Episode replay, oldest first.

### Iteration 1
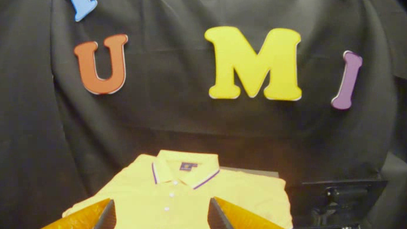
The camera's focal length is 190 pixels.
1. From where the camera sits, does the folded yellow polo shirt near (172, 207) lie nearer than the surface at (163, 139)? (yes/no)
yes

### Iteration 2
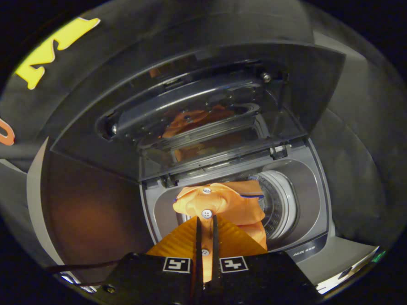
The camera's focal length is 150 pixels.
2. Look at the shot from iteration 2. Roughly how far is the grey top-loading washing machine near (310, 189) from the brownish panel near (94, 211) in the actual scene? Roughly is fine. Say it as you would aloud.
forty-four centimetres
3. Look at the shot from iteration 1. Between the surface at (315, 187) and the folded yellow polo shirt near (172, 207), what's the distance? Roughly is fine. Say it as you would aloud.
eighty-eight centimetres
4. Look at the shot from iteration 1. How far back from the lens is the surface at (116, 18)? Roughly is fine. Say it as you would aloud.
sixty-seven centimetres
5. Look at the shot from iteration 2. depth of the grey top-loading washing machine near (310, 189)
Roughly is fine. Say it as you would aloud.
twenty-five centimetres
